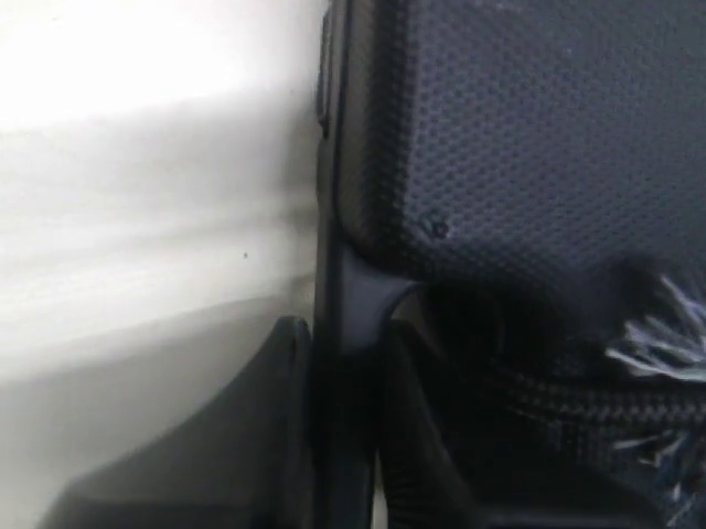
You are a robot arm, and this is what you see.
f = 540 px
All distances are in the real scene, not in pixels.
Q: Please compute the straight-line distance between pixel x=442, y=142 and pixel x=32, y=376. No need to be exact.
A: 0.12 m.
Q: Please compute the straight-line distance between pixel x=305, y=241 and pixel x=418, y=414. No need to be exact.
A: 0.08 m.
Q: Please compute the straight-line distance between pixel x=343, y=388 and pixel x=32, y=356. No need to be exact.
A: 0.08 m.
